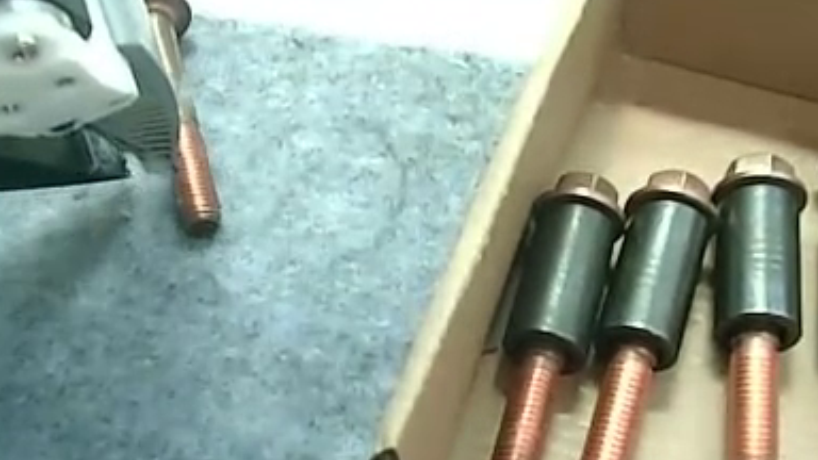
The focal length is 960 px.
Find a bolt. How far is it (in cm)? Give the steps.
Pixel: (576, 226)
Opposite edges: (508, 326), (588, 347)
Span in pixels = √((588 - 508)² + (347 - 326)²) = 83 px
Physical span ≈ 1.7 cm
Distance = focal length × physical span / span in pixels = 960 × 1.7 / 83 = 19.7 cm
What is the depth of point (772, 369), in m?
0.20
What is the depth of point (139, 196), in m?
0.23
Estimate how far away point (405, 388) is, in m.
0.15
